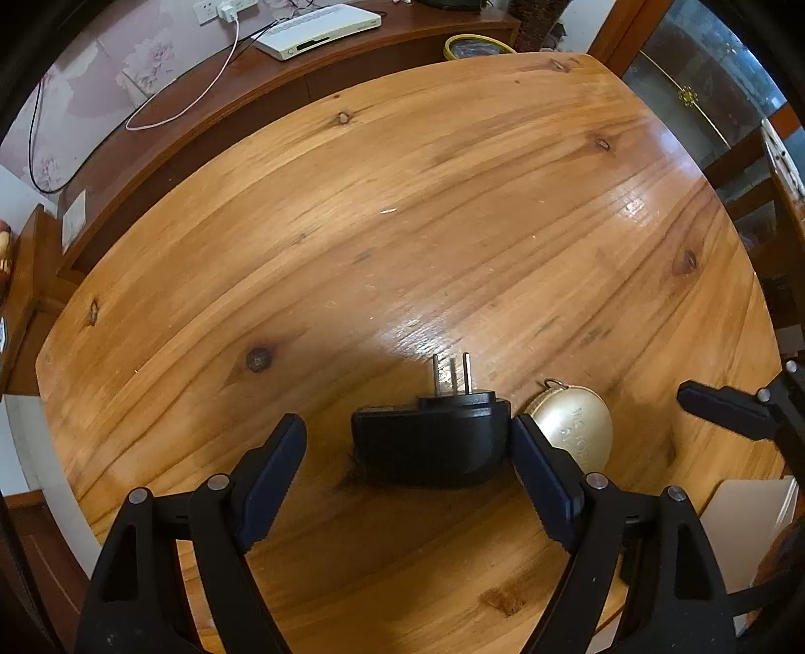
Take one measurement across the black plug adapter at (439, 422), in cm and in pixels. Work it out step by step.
Actual size ≈ 5.9 cm
Edge pixels: (350, 427), (511, 418)
Apparent size = sqrt((511 - 350)^2 + (427 - 418)^2) = 161 px
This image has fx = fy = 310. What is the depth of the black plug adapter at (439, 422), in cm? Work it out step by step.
Distance from the camera = focal length * actual size / apparent size = 310 * 5.9 / 161 = 11.4 cm
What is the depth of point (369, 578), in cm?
11.5
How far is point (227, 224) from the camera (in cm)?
13.6
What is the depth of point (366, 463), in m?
0.11
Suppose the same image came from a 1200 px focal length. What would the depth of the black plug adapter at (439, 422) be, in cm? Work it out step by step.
Distance from the camera = focal length * actual size / apparent size = 1200 * 5.9 / 161 = 44.0 cm
